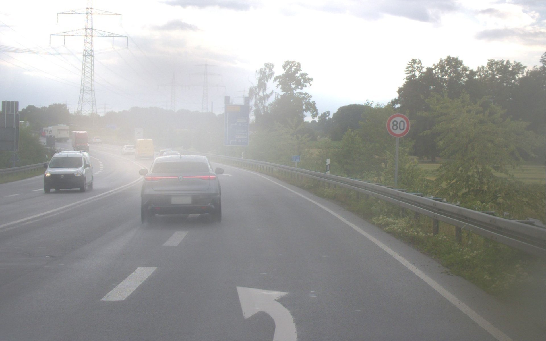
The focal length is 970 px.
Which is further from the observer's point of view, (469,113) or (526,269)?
(469,113)

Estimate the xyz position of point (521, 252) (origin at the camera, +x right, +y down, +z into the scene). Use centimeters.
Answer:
(307, 104, 1196)

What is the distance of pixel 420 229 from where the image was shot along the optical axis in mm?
18229

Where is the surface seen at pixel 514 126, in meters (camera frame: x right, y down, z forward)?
(11.27, -1.89, 45.12)

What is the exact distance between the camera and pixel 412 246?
1576cm

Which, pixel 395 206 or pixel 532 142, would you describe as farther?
pixel 532 142

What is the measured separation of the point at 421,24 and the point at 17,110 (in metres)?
53.6

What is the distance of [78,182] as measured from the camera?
4230cm

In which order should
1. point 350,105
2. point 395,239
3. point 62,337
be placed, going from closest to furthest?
point 62,337 → point 395,239 → point 350,105

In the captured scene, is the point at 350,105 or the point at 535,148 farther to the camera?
the point at 535,148

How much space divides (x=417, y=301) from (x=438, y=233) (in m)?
8.37

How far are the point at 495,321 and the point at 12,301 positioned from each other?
488 cm

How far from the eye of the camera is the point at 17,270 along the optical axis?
1264 cm

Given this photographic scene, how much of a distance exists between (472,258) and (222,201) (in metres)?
8.19

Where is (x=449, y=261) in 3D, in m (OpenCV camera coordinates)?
(2.50, 1.31, 13.64)

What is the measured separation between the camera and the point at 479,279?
38.0 ft

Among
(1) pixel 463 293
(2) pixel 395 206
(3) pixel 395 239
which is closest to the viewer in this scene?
(1) pixel 463 293

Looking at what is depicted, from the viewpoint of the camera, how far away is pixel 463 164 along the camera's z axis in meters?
42.3

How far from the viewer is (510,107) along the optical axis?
4692cm

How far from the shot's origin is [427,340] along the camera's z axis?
25.8ft

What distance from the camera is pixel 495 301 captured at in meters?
9.87

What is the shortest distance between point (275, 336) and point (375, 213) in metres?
15.6

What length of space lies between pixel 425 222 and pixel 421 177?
1354 inches
